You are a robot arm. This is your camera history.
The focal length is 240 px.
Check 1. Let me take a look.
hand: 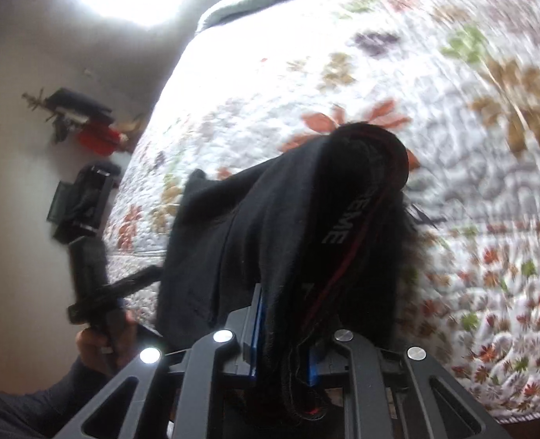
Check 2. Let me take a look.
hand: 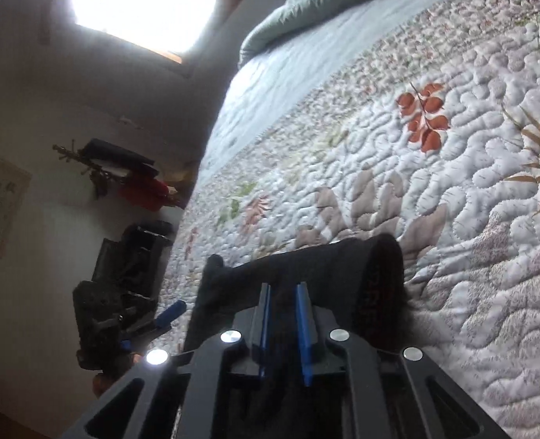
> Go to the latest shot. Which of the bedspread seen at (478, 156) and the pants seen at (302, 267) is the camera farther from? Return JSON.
{"value": "pants"}
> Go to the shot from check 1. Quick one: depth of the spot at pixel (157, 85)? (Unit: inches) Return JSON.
{"value_in": 88.5}
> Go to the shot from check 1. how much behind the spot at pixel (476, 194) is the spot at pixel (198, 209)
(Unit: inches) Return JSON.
{"value_in": 6.5}
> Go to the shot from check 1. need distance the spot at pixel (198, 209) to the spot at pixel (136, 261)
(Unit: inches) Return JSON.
{"value_in": 13.1}
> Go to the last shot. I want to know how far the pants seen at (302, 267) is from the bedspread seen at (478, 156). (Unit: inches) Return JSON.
{"value_in": 5.2}
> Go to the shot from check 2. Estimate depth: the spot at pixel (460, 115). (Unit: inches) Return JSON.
{"value_in": 4.4}
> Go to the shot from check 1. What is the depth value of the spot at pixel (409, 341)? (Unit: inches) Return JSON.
{"value_in": 5.1}
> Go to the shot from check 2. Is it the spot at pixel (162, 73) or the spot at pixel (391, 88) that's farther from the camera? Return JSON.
{"value": "spot at pixel (162, 73)"}
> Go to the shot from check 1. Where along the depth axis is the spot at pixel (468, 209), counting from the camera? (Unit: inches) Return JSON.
{"value_in": 5.1}
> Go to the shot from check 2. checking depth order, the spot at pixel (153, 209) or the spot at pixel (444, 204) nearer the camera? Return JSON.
{"value": "spot at pixel (444, 204)"}
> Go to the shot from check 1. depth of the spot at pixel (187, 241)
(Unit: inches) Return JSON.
{"value_in": 11.6}
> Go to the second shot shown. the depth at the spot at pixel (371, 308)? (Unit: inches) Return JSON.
{"value_in": 4.1}
